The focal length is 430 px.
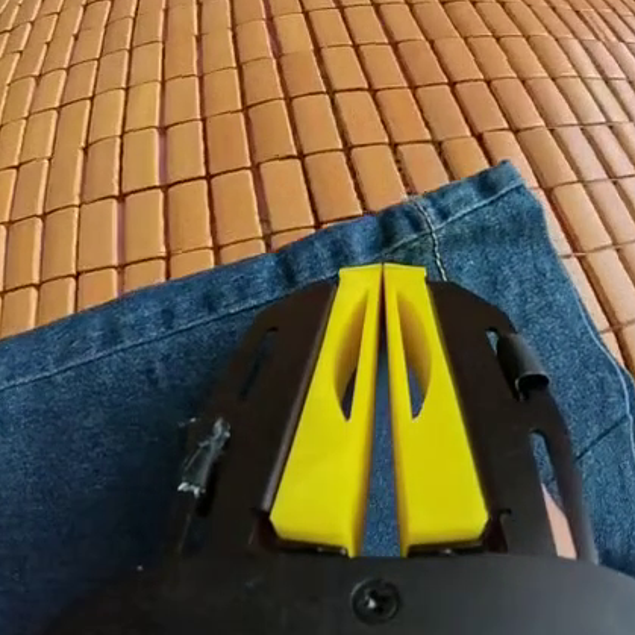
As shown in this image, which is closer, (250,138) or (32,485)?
(32,485)

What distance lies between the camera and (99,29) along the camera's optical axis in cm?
24.7

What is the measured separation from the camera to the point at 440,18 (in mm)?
232

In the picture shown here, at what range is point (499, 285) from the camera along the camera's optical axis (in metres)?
0.176

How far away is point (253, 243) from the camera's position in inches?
7.53

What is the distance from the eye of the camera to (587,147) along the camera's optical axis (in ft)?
0.655

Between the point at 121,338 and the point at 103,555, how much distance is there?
0.090 meters

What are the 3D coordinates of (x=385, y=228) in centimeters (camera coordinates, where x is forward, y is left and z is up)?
(18.4, -3.0, 4.0)

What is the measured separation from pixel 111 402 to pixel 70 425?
0.073 feet

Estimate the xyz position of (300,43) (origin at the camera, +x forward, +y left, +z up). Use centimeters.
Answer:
(22.9, 1.5, 16.7)

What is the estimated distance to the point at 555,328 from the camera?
16.8 cm

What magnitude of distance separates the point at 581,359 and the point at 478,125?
0.136 metres

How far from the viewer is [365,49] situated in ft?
0.739

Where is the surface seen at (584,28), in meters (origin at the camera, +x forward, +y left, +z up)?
(0.233, -0.200, 0.220)

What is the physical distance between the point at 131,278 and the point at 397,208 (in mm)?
128

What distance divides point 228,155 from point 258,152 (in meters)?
0.016

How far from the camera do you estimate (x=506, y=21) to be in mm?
231

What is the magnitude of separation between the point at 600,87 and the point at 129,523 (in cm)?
35.7

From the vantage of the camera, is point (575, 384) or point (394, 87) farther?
point (394, 87)

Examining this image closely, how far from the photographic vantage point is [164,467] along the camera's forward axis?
15.9cm

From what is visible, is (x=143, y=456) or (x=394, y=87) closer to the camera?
(x=143, y=456)
